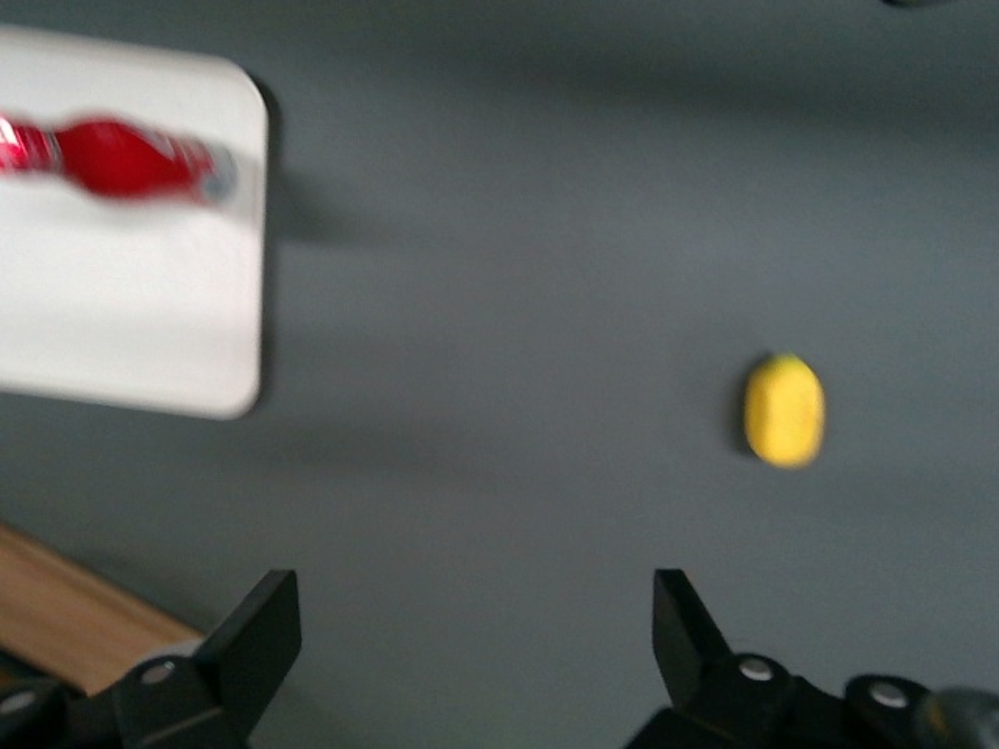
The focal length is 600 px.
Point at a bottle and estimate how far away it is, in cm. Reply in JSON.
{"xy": [111, 156], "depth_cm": 32.3}
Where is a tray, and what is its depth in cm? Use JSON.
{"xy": [127, 312], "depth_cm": 46.8}
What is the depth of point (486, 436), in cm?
49.8
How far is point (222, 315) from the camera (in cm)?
46.9
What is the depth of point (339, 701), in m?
0.565
